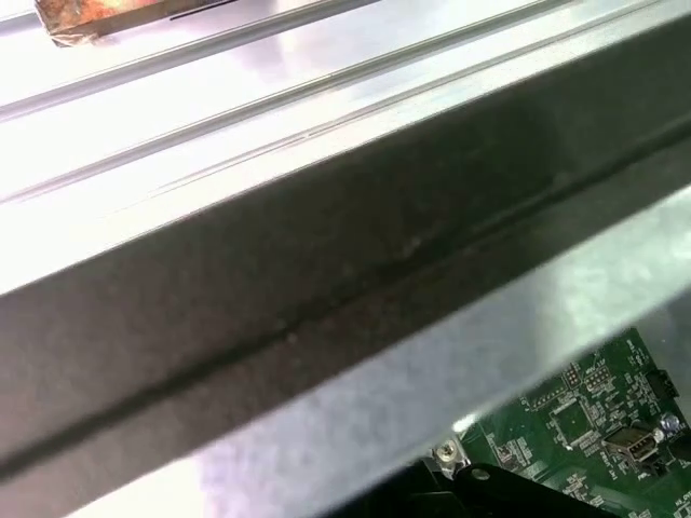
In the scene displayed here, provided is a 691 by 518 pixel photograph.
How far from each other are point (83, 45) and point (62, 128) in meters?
0.043

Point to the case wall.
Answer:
(324,270)

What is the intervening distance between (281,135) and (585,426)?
0.191m

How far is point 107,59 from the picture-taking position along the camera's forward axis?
0.199 meters

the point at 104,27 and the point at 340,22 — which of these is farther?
the point at 340,22

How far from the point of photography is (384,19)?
225 millimetres

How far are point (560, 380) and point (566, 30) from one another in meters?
0.192

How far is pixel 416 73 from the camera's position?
22.0 centimetres

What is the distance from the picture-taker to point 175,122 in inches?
7.78

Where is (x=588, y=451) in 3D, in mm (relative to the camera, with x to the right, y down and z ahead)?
(107, 81, 184)

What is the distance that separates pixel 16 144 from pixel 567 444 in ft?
0.895

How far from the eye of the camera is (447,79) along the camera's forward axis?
0.729 feet

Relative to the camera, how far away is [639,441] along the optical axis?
17.6 cm

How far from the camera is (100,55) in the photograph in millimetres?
199

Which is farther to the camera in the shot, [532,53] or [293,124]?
[532,53]

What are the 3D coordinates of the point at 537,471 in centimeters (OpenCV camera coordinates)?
(8.2, 8.7, 17.9)

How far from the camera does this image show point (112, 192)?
0.619 feet
